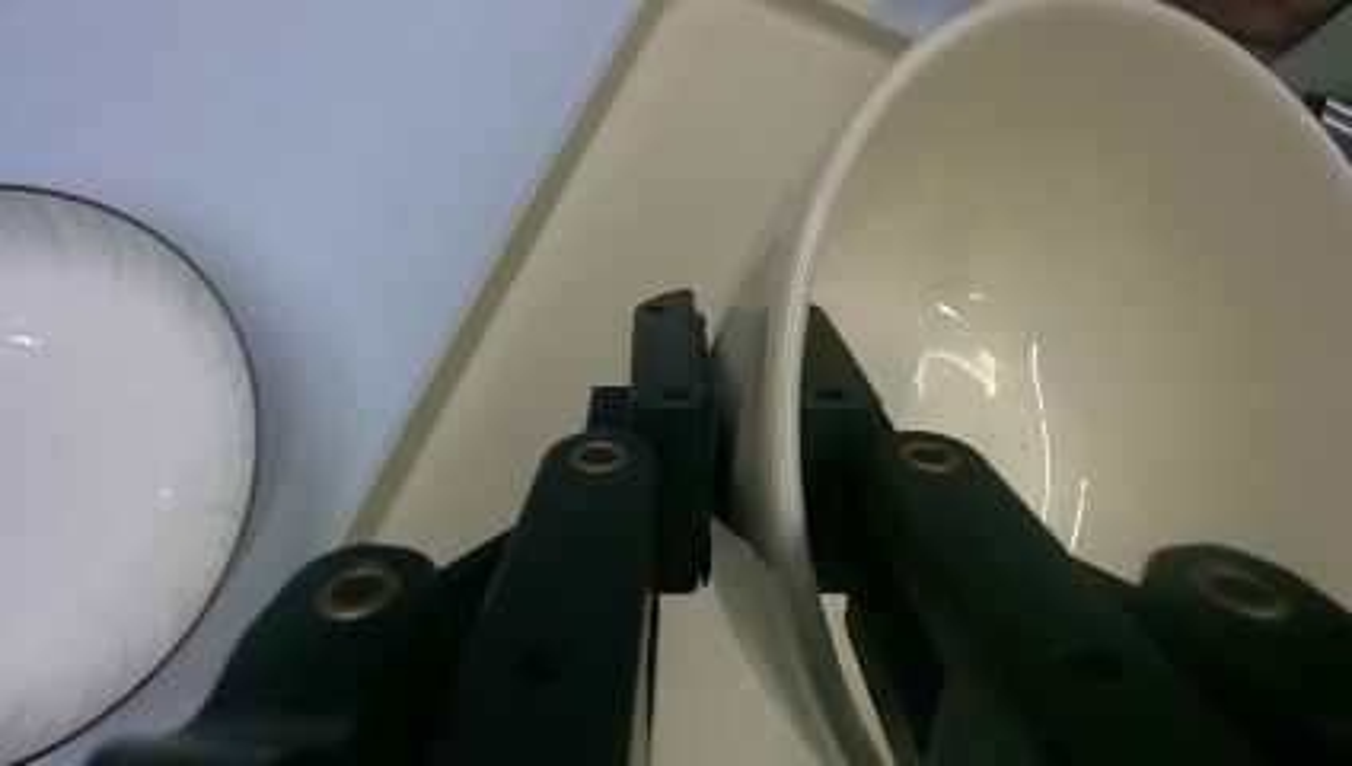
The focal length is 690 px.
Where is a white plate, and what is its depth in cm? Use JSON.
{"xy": [129, 422], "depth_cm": 23.4}
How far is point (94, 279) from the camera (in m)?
0.238
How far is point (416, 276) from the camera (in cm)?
25.6
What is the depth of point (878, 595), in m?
0.073
